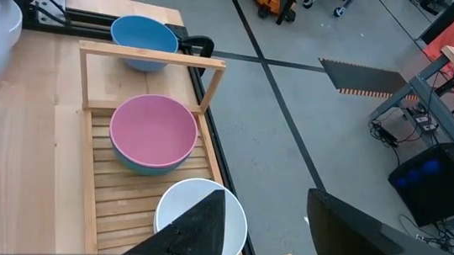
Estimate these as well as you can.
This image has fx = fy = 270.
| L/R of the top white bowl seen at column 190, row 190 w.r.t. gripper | Left. |
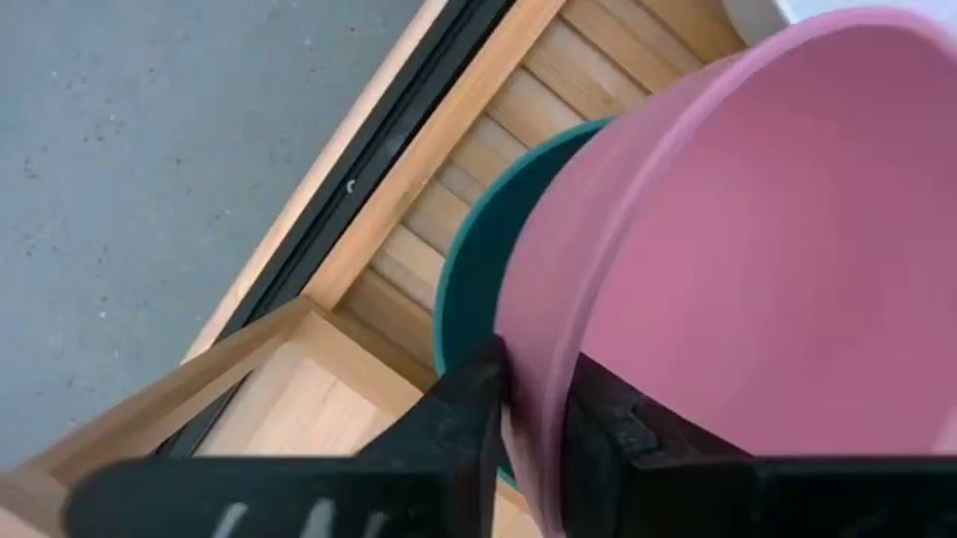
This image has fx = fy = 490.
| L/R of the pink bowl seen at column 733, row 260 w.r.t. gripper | Right. |
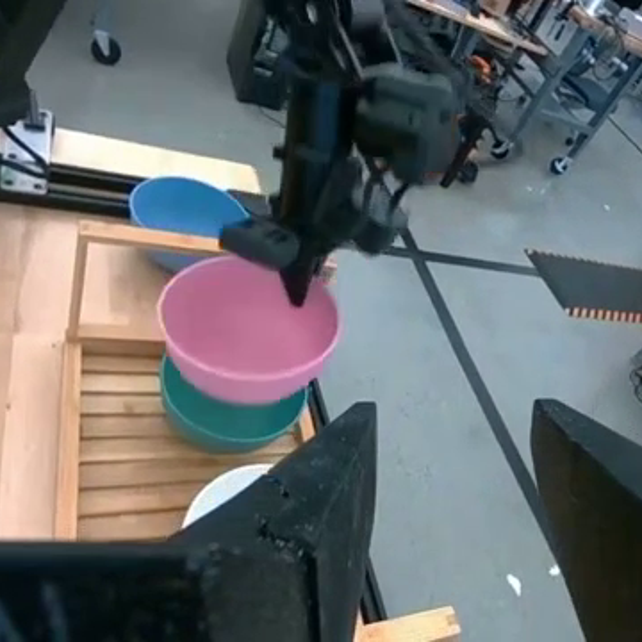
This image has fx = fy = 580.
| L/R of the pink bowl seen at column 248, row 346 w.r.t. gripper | Left. |
